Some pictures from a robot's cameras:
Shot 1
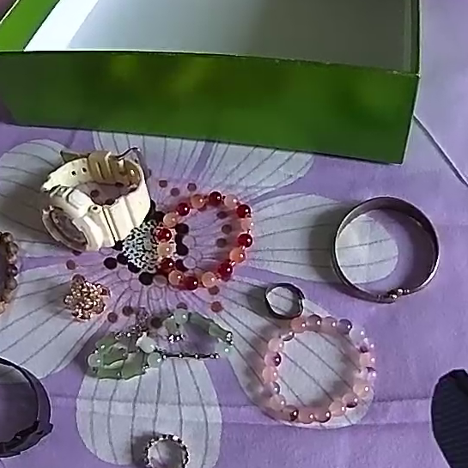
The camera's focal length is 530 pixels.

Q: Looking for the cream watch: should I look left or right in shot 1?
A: Left.
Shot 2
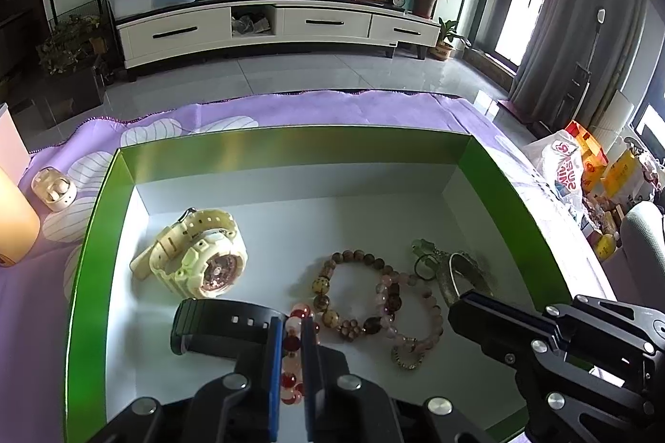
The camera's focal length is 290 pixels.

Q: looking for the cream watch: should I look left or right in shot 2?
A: Left.
